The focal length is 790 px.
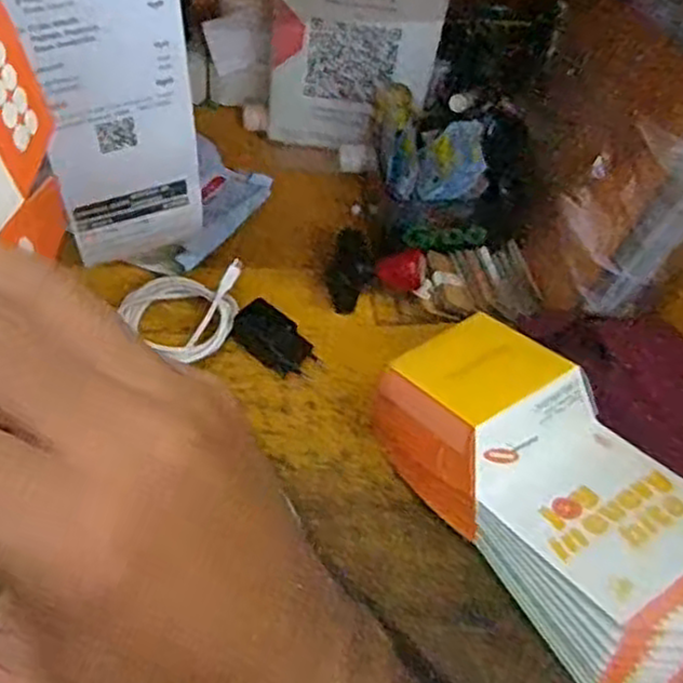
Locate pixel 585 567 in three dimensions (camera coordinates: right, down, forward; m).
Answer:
(0.135, 0.126, 0.460)

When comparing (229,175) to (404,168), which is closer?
(404,168)

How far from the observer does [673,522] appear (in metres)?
0.48

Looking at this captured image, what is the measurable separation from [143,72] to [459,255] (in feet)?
1.18

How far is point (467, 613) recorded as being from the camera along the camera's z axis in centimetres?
53.4

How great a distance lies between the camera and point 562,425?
20.78 inches

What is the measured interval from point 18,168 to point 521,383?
357 millimetres

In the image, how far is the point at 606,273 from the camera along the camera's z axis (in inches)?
24.14

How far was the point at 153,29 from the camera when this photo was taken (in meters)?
0.37

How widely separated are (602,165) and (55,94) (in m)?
0.40

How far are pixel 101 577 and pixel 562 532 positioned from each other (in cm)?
37.4

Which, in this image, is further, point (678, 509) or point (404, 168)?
point (404, 168)

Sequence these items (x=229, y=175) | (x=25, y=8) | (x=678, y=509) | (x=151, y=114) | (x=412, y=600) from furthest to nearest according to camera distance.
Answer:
(x=229, y=175) → (x=412, y=600) → (x=678, y=509) → (x=151, y=114) → (x=25, y=8)

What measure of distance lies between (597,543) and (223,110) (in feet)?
1.82

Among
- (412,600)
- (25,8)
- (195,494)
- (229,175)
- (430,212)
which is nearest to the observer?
(195,494)

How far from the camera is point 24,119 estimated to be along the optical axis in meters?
0.25

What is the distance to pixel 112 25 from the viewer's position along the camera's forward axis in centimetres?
35.7

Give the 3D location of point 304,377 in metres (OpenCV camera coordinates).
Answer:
(-0.030, 0.028, 0.625)

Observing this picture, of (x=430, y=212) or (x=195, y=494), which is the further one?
(x=430, y=212)

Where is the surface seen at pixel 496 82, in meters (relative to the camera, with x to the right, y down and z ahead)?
(0.135, -0.227, 0.699)

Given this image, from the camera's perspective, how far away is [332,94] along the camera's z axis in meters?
0.73

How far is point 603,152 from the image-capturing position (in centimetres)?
59.4

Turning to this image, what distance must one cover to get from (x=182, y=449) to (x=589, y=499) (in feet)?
1.24
